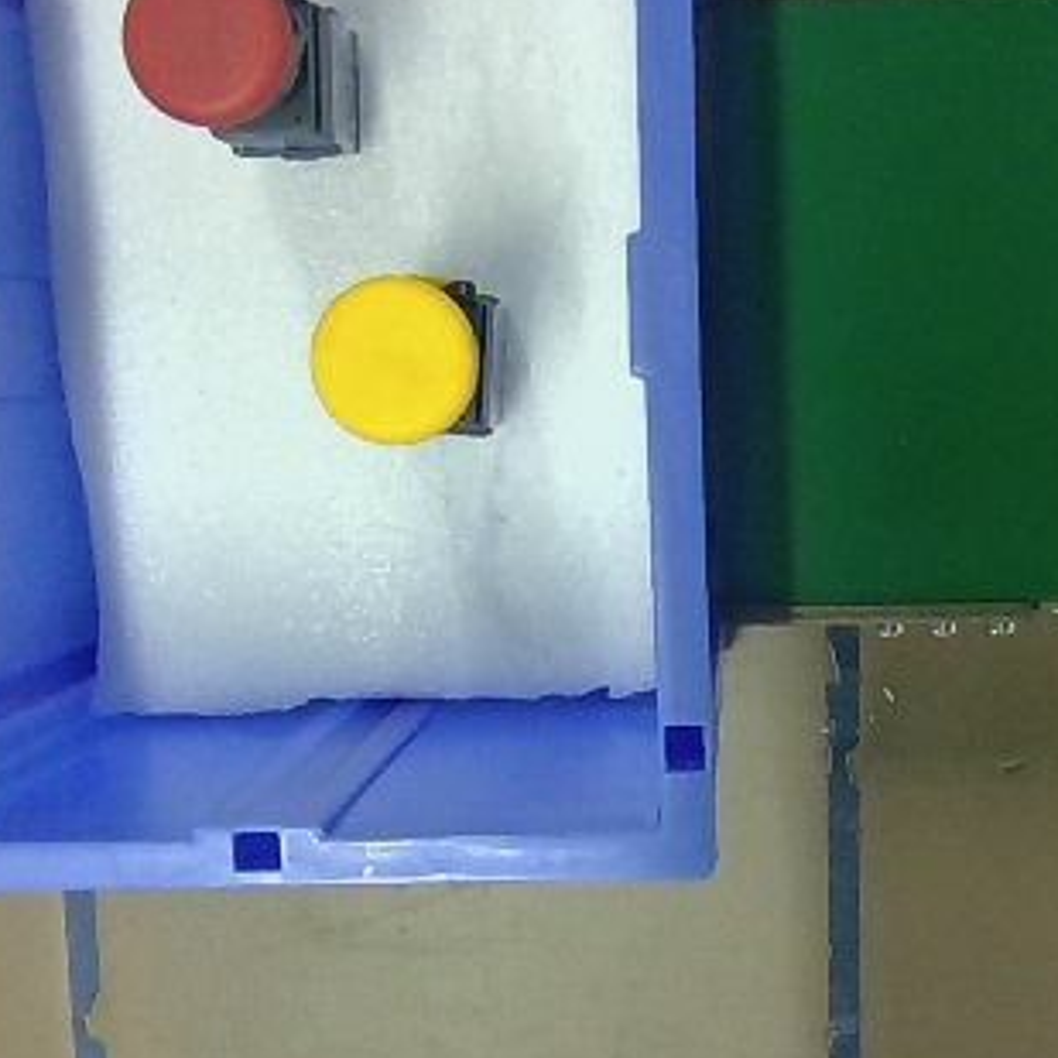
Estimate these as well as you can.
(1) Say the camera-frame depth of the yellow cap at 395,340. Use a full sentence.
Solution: The camera is separated from the yellow cap at 395,340 by 362 mm.
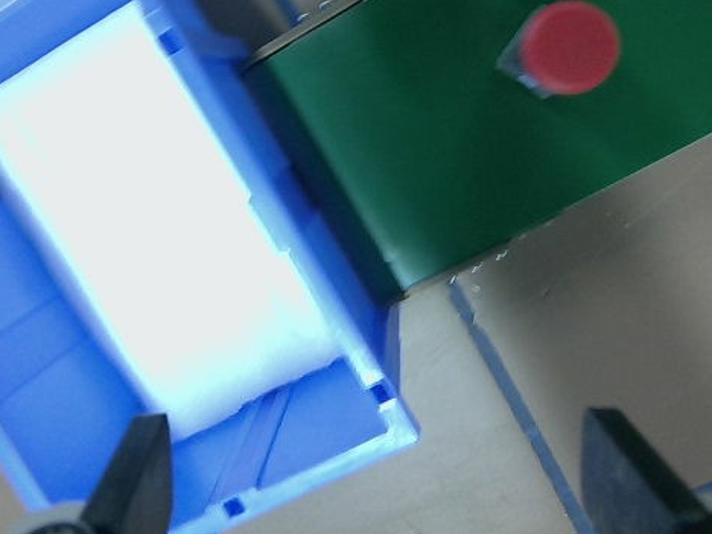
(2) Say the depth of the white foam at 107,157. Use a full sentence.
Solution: The camera is separated from the white foam at 107,157 by 441 mm.
